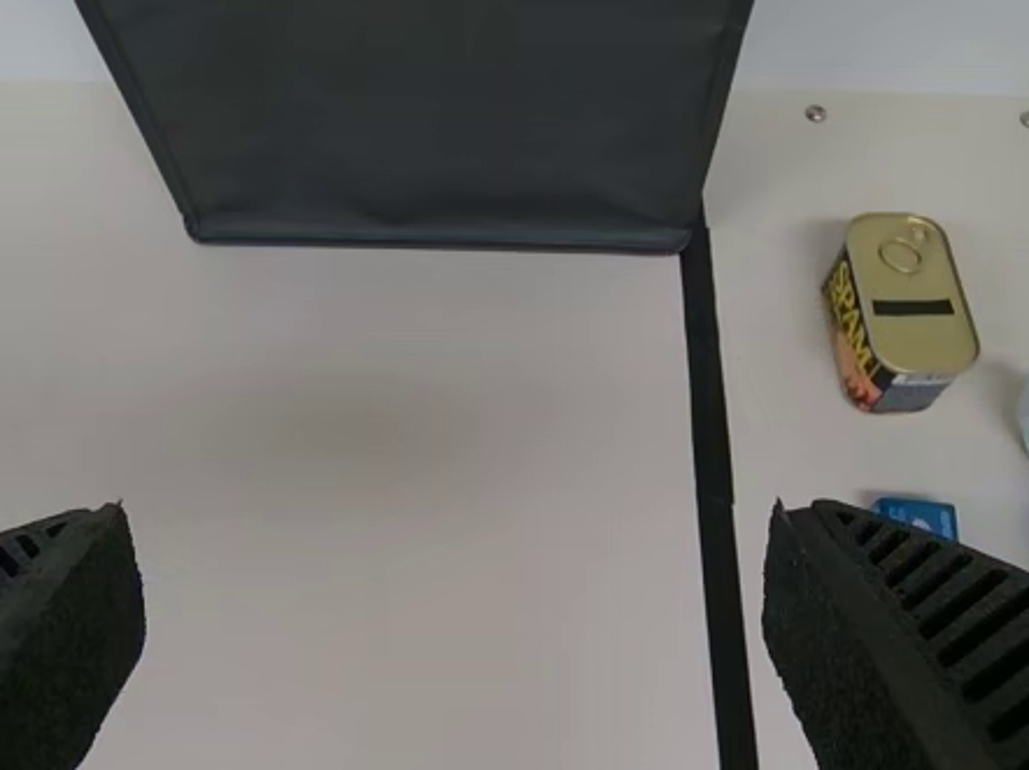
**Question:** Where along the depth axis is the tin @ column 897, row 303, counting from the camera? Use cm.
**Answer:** 47.3 cm.

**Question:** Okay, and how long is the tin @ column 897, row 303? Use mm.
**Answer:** Around 109 mm, longest side.

